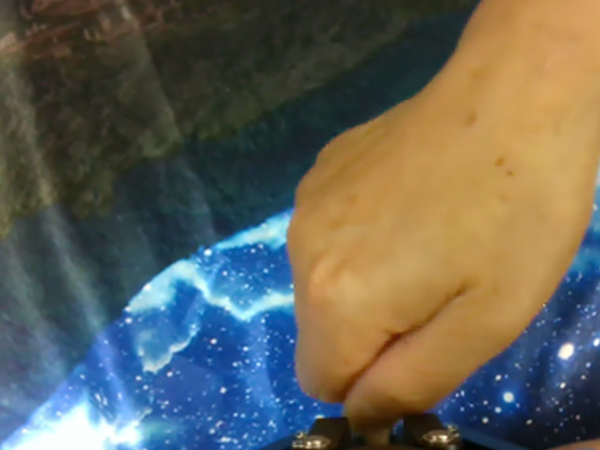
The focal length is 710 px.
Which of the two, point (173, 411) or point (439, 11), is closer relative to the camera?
point (439, 11)

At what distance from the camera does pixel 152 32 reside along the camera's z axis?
351mm

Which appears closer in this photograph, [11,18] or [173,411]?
[11,18]

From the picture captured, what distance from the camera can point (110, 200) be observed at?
0.361 m

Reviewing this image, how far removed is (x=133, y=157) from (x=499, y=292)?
0.237 m

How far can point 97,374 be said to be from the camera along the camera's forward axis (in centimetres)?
37.4

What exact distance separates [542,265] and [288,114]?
8.35 inches

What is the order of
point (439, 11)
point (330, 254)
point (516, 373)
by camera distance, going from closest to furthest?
point (330, 254), point (439, 11), point (516, 373)

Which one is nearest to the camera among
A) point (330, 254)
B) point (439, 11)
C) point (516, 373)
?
point (330, 254)

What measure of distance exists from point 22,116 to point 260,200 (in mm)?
116

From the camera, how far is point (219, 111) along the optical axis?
0.356 meters

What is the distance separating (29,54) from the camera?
13.87 inches

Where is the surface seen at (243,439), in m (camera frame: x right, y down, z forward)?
(-0.030, 0.112, 0.378)

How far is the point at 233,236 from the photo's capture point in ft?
1.194

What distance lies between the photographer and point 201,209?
14.25 inches

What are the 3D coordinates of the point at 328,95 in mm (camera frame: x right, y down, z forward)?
(14, -64, 355)

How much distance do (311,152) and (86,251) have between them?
4.70 inches

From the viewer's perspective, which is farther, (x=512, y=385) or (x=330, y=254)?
(x=512, y=385)

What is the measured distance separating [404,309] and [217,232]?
8.10 inches

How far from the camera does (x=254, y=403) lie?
377mm

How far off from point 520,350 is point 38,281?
0.247 meters

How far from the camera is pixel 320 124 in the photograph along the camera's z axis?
0.356 meters

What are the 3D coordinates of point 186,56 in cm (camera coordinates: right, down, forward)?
(-5.4, -8.0, 35.3)
